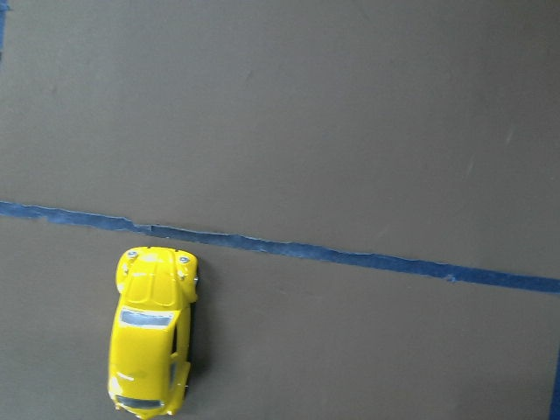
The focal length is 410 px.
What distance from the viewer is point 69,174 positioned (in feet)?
0.86

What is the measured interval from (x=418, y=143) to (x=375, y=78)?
5.1 centimetres

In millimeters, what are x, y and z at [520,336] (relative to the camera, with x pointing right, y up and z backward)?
(157, -81, -266)

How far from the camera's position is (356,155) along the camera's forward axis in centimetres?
26.4

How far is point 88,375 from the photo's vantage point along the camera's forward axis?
0.26 m

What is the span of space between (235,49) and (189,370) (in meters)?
0.21

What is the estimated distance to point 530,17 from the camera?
265mm

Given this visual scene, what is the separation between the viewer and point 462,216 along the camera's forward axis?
26.5 cm

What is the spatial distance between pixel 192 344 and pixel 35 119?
177 mm

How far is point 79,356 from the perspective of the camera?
0.864 feet

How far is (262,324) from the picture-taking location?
26.4 centimetres

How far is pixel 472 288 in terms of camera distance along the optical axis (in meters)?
0.27

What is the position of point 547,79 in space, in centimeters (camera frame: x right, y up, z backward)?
(17.5, 8.7, -26.5)

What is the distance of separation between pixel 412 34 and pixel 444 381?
22.7cm

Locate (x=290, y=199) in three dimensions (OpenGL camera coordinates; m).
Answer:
(0.006, 0.009, -0.264)

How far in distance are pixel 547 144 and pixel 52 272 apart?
13.10 inches

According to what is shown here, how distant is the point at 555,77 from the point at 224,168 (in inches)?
8.84

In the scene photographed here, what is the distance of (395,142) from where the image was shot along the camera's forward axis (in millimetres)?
264
